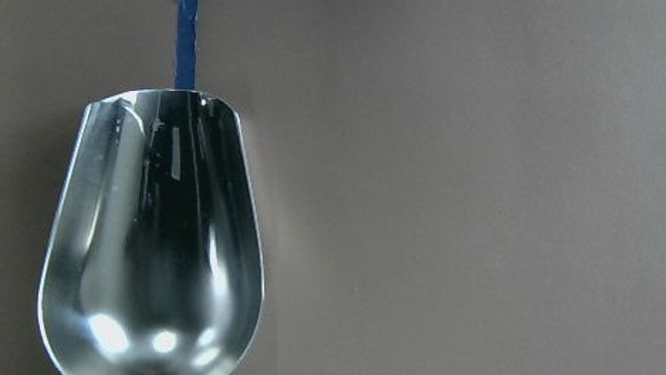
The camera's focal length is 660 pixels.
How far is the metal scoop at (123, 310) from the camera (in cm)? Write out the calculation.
Physical size ≈ 9.6 cm
Endpoints: (39, 292), (250, 339)
Size in pixels = √((250 - 39)² + (339 - 292)²) = 216 px
Depth = focal length × physical size / size in pixels = 660 × 9.6 / 216 = 29.3 cm
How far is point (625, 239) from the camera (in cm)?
34.4
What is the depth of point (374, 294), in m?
0.340
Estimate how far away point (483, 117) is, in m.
0.337
